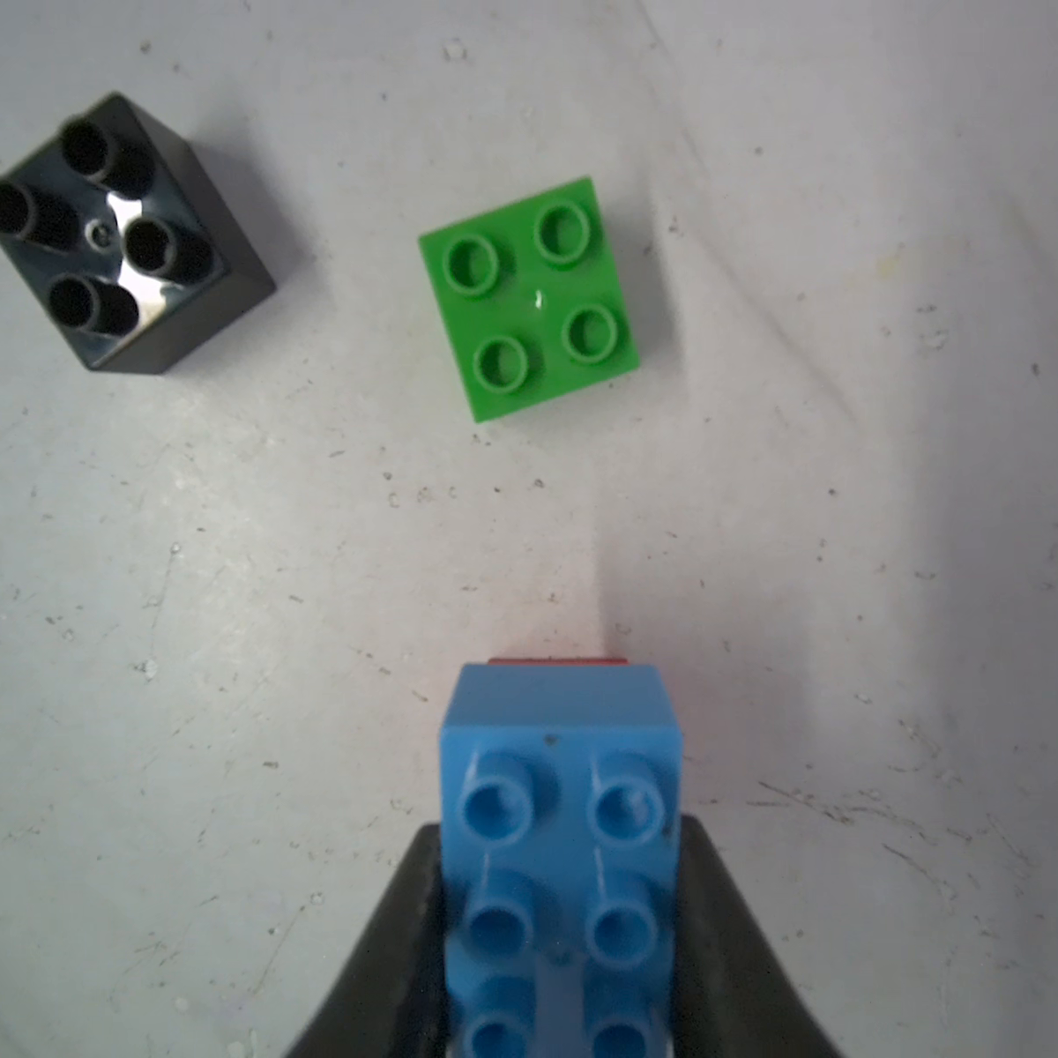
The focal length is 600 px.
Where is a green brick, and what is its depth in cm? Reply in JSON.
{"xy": [536, 317], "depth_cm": 10.6}
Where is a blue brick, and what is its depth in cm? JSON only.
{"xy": [559, 740], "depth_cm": 7.5}
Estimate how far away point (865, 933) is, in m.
0.151
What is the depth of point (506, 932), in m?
0.075
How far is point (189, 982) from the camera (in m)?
0.149
